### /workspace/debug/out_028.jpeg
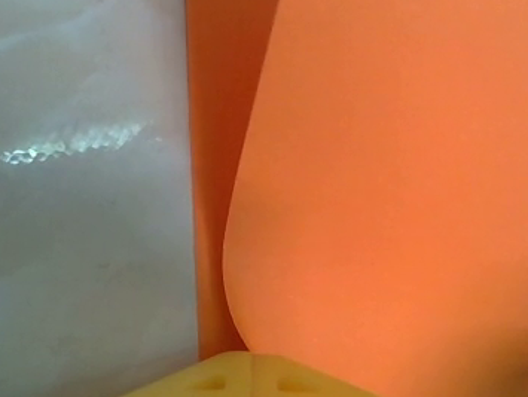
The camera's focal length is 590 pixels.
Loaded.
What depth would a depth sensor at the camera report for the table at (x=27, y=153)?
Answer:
72 mm.
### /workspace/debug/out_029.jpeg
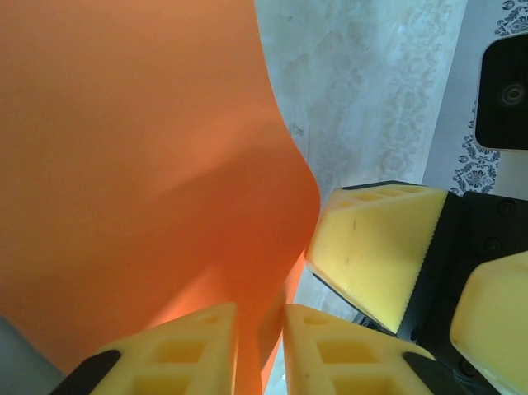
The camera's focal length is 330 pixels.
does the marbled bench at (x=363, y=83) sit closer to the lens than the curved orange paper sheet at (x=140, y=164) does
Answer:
No.
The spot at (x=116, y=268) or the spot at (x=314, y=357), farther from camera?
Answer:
The spot at (x=116, y=268).
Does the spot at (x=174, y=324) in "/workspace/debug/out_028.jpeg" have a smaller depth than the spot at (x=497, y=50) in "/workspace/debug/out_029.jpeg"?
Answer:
Yes.
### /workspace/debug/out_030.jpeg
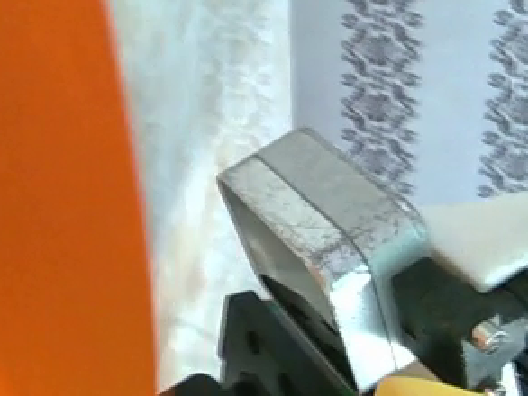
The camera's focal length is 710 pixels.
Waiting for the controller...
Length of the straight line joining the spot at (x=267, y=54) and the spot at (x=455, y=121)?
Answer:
306 mm.
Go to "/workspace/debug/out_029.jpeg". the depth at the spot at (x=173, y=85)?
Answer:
83 mm.
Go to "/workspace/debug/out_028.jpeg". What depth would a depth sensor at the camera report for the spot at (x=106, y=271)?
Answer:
81 mm.
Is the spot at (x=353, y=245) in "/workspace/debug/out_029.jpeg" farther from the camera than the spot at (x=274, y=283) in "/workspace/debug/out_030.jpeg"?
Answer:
No.
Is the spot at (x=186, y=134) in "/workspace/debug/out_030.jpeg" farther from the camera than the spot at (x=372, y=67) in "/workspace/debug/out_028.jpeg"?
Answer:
Yes.
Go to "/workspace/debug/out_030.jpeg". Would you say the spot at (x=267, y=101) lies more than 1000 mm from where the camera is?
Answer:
No.
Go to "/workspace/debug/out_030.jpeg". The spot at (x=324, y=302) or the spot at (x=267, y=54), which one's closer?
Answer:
The spot at (x=324, y=302).
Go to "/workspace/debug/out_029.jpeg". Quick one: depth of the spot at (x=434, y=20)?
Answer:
305 mm.
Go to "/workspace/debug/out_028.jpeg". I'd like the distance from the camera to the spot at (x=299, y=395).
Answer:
77 mm.
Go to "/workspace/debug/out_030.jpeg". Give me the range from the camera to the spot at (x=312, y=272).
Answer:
124 mm.
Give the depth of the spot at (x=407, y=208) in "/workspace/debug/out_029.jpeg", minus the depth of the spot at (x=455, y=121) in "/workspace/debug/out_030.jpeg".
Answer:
-626 mm.
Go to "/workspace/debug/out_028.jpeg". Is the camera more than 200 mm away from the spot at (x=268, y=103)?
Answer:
No.
